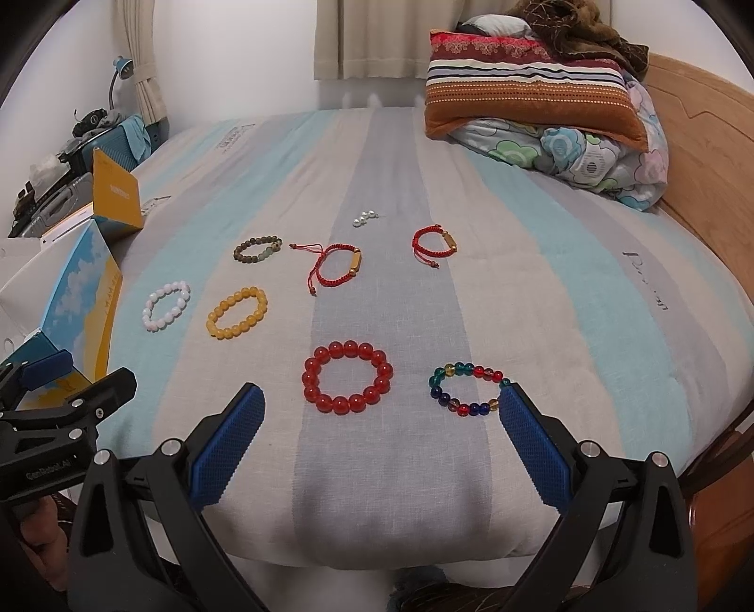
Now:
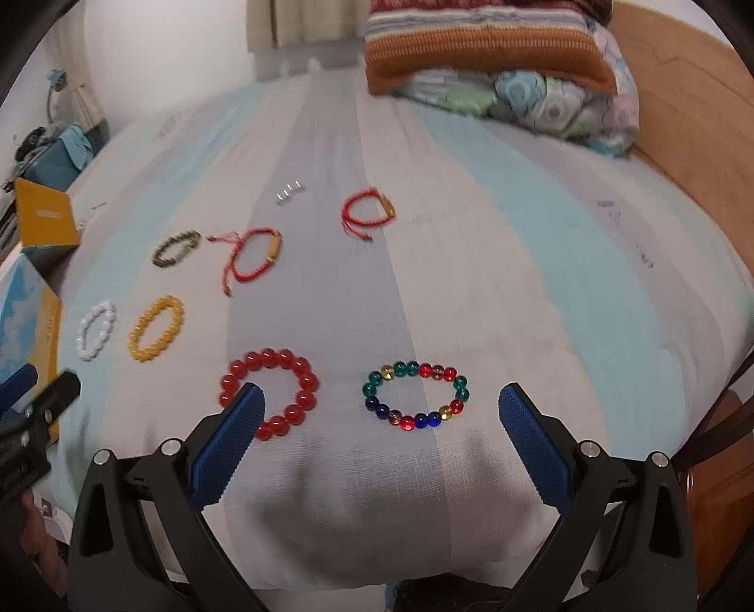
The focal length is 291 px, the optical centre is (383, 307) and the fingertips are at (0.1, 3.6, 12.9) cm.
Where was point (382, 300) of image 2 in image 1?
[447, 314]
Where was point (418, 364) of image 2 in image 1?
[473, 365]
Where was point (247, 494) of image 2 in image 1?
[321, 458]
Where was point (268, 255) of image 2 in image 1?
[351, 268]
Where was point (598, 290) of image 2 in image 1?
[618, 324]
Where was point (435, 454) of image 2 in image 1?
[484, 436]
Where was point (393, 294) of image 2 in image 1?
[455, 311]
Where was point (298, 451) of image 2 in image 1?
[373, 424]
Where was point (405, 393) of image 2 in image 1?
[462, 387]
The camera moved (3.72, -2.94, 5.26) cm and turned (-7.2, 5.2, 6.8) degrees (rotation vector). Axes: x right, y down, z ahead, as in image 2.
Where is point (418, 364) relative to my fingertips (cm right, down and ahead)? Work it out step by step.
Match in image 1: (473, 365)
Lens distortion: small
Corrected for the turn = (473, 365) rotated by (7.2, -5.2, -6.8) degrees = (448, 318)
Shift in y = 318 − 364 = -46 px
Pixels from centre = 318 − 307 = 11 px
Depth = (focal length × move down − pixels from centre × move ahead) / shift = (291 × (-2.94) − 11 × 5.26) / (-46) = (-855.54 − 57.86) / (-46) = -913.4 / (-46) = 19.9 cm
Right of the camera = (x − centre x) × depth / focal length = (418 − 383) × 19.9 / 291 = 2.4 cm
Down from the camera = (y − centre y) × depth / focal length = (364 − 307) × 19.9 / 291 = 3.9 cm
From the fingertips = (right, down, depth) − fingertips = (2.4, 3.9, 19.9) − (0.1, 3.6, 12.9) = (2.3, 0.3, 7.0) cm
Between the fingers? no
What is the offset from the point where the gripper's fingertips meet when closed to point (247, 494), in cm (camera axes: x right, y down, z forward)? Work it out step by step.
Match in image 1: (321, 458)
Lens distortion: too large to triangulate
Depth ≈ 14.8 cm
Right of the camera ≈ -9.1 cm
Down from the camera ≈ 12.4 cm
From the fingertips = (right, down, depth) − fingertips = (-9.1, 12.4, 14.8) − (0.1, 3.6, 12.9) = (-9.2, 8.8, 1.9) cm
Between the fingers? no
